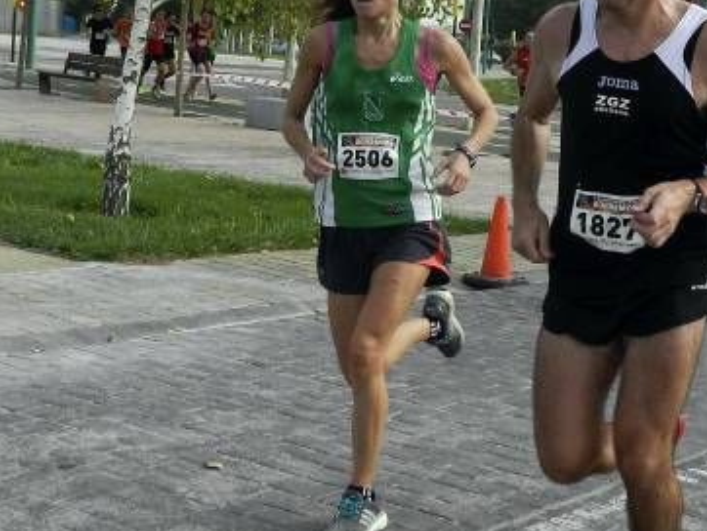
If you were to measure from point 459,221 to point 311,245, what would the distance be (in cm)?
206

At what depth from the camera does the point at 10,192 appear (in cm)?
1236

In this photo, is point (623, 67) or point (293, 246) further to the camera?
point (293, 246)

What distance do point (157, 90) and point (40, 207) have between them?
1860 cm

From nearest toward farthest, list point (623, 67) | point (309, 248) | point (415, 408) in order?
point (623, 67), point (415, 408), point (309, 248)

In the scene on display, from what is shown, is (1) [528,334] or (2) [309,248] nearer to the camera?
(1) [528,334]

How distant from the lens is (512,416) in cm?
628

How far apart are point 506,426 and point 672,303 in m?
2.57

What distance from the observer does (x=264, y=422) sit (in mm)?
6094

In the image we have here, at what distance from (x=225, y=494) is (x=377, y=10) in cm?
175

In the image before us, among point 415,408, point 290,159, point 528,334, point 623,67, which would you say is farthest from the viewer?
point 290,159

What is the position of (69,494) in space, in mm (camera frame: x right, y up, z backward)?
(-955, -770, -5075)

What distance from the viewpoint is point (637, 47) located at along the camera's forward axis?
3601 mm

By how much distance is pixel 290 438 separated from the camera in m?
5.86

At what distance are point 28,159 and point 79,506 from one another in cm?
1070

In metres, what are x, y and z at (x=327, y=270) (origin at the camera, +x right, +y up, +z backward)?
(-0.09, -0.01, -4.85)

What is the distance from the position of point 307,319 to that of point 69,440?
2736 mm

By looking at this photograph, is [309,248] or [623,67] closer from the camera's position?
[623,67]

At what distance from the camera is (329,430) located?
5986mm

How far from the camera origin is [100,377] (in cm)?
677

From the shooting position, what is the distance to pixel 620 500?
5.17 metres

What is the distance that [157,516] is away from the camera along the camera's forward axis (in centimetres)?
487

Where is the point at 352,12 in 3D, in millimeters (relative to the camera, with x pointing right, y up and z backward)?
(-5, 885, -5028)
